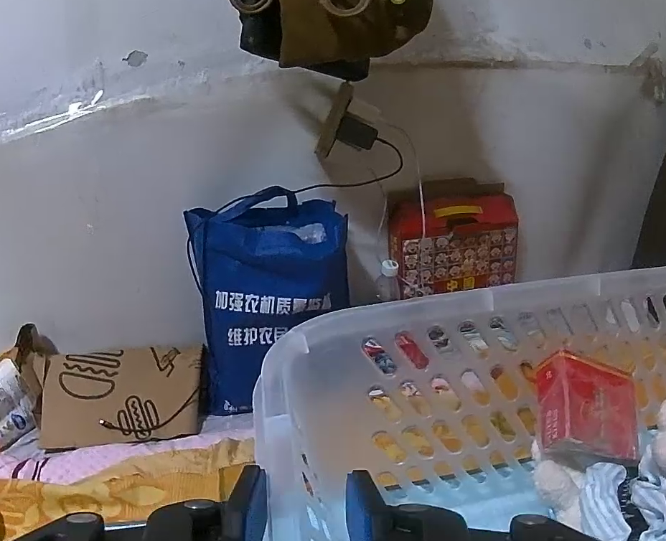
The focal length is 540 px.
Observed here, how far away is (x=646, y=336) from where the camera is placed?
0.261m

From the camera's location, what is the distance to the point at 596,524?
0.644ft

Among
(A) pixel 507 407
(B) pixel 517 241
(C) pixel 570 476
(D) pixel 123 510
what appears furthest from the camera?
(B) pixel 517 241

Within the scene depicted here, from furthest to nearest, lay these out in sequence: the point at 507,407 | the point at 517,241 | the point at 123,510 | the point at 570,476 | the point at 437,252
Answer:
1. the point at 517,241
2. the point at 437,252
3. the point at 123,510
4. the point at 507,407
5. the point at 570,476

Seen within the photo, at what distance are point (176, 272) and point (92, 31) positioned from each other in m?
0.462

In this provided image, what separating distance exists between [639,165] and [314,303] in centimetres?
87.4

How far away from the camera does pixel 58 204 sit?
0.837 metres

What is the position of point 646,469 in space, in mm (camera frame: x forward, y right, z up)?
(201, 145, -84)

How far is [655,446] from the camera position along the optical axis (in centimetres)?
19.8

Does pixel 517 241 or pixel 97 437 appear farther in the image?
pixel 517 241

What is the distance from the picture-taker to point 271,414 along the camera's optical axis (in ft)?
0.611

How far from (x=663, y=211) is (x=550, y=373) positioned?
1.100 meters

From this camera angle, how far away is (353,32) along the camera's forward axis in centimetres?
67.2

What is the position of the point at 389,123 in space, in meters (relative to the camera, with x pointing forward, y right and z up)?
(0.945, 0.103, 0.270)

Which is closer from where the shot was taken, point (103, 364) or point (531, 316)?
point (531, 316)

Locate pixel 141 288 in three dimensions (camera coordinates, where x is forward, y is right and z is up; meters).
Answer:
(0.927, -0.346, -0.026)

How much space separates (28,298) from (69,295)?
0.081 metres

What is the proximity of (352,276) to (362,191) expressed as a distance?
167 mm

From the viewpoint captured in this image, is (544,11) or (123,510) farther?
(544,11)

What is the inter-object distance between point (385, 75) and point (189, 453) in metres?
0.723

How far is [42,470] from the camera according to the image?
0.696 meters

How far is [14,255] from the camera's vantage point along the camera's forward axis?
0.838 m

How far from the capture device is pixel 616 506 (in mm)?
199
